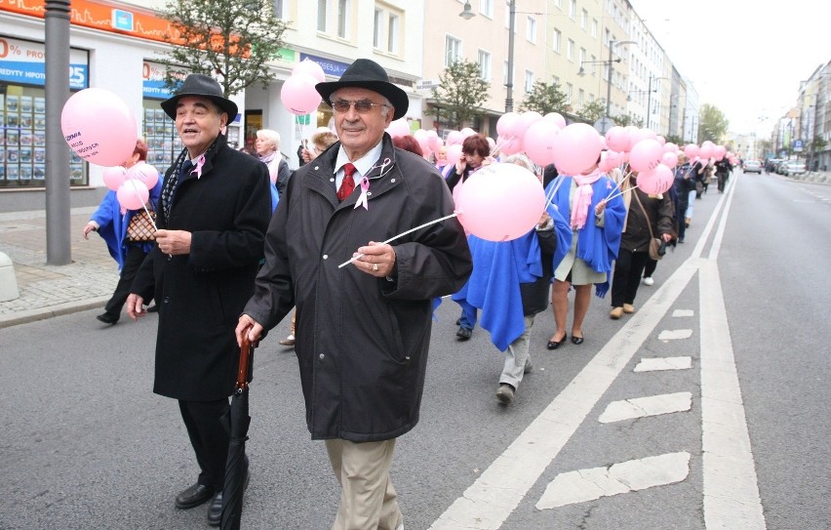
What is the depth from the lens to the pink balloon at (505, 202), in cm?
266.8
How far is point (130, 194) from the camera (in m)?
5.297
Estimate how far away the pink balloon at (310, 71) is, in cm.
707.0
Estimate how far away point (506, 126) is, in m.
7.840
